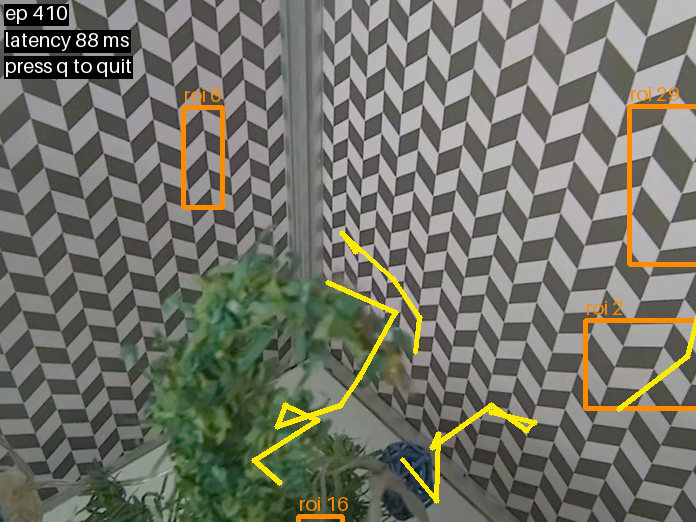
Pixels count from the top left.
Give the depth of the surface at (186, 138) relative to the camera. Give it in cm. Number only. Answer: 53.6
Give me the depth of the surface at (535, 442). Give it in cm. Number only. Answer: 52.4
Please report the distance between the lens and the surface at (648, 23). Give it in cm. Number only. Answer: 34.0
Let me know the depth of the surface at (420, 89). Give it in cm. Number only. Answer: 48.1
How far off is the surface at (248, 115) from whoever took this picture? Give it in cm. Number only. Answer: 57.9
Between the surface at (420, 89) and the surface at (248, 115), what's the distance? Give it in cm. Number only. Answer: 19.7
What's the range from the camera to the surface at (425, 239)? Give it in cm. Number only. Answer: 54.4
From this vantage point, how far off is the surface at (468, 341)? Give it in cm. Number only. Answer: 54.6
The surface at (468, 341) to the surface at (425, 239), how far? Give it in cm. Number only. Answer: 10.1
